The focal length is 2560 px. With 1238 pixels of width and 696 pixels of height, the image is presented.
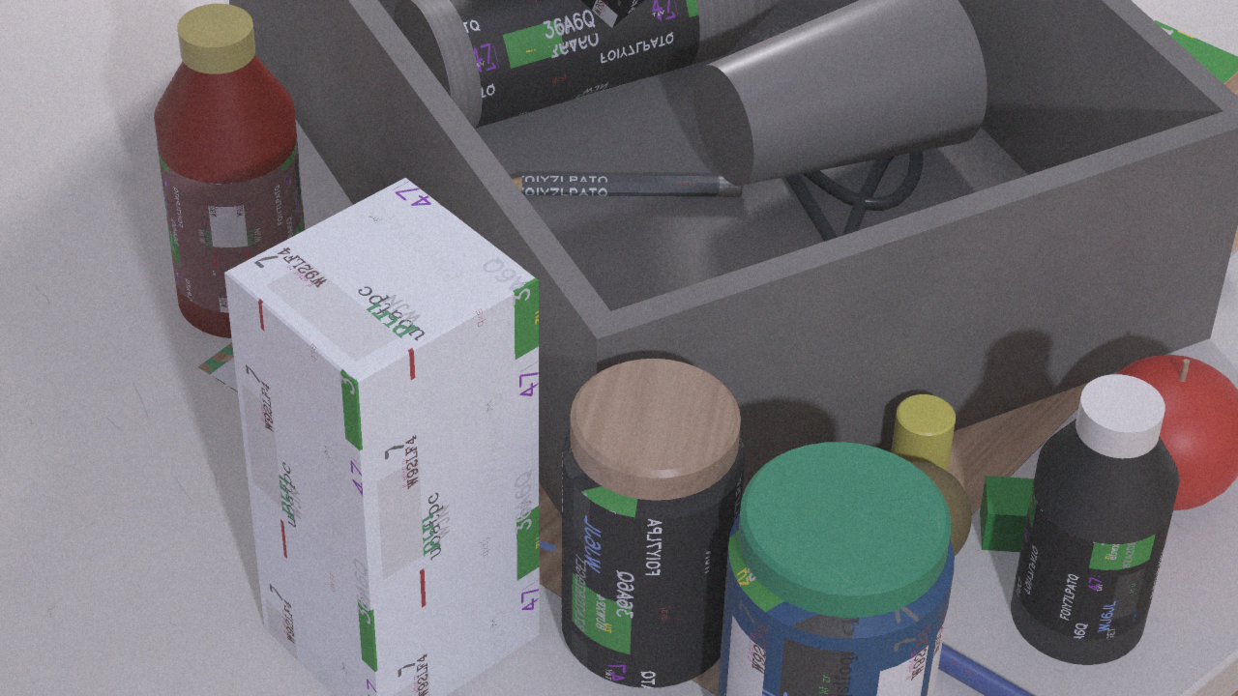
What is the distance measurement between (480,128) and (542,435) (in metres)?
0.23

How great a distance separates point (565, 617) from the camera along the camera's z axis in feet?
3.16

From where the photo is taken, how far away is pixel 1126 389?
923 mm

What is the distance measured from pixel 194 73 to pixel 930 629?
1.233 feet

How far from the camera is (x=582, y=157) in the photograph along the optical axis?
46.89 inches

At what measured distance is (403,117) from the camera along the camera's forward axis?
3.470 ft

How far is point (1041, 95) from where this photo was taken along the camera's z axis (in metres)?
1.16

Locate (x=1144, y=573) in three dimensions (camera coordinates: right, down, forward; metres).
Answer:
(0.195, 0.084, 0.949)

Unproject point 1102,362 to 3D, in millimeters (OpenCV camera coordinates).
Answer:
(205, 6, 1086)

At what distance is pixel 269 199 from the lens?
105.6cm

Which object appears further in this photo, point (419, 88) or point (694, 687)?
point (419, 88)

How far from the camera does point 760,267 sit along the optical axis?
3.144 ft

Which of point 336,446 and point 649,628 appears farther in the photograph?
point 649,628

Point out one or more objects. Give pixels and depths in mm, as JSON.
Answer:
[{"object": "jar", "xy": [837, 577], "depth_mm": 852}, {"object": "bottle", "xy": [1097, 526], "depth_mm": 925}]

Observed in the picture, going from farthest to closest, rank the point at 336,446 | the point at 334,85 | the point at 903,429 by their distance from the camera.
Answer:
1. the point at 334,85
2. the point at 903,429
3. the point at 336,446

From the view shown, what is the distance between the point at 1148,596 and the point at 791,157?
0.887ft

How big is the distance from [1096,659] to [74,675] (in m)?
0.39

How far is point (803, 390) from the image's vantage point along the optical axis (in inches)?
39.46
